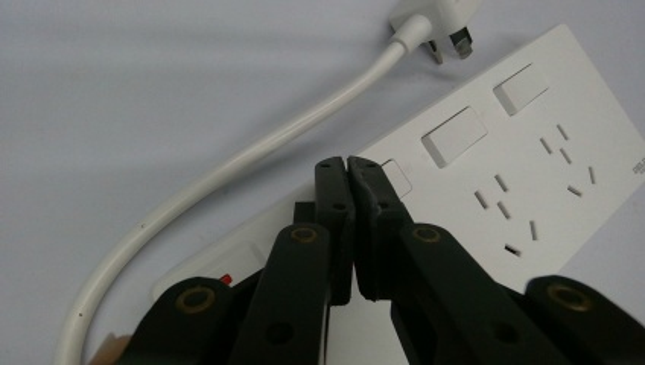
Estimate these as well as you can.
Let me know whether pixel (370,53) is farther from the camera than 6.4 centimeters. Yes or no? Yes.
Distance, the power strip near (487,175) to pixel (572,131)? 5.4 centimeters.
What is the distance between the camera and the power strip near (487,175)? 13.3 centimeters.
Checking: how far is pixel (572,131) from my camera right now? 14.8 centimeters.
